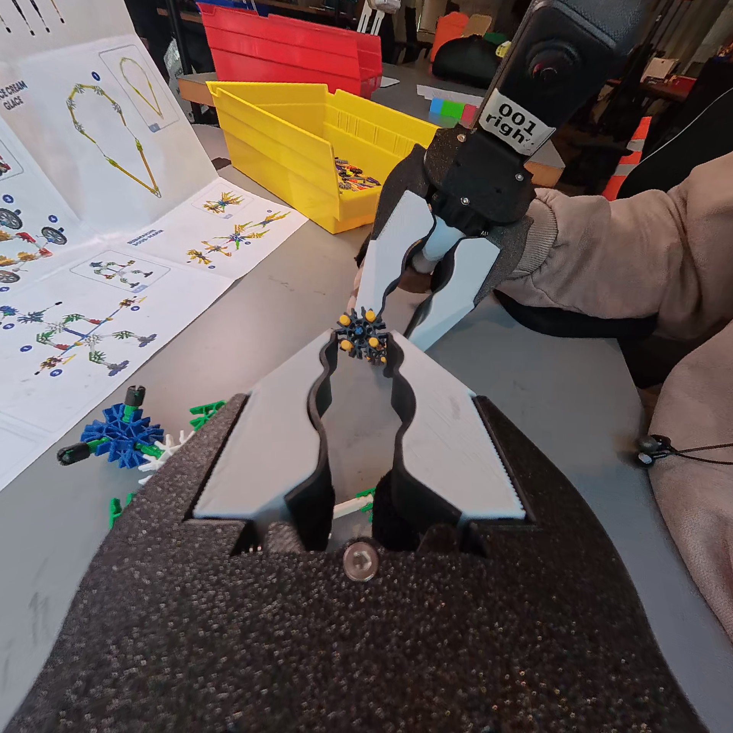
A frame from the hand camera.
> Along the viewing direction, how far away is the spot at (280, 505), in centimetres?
6.5 centimetres.
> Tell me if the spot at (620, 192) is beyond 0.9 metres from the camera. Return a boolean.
True
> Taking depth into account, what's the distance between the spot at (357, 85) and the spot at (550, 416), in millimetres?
634 millimetres.
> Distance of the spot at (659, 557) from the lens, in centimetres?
18.9 centimetres.
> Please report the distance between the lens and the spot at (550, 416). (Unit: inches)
9.9 inches.
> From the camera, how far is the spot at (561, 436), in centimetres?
23.9 centimetres.
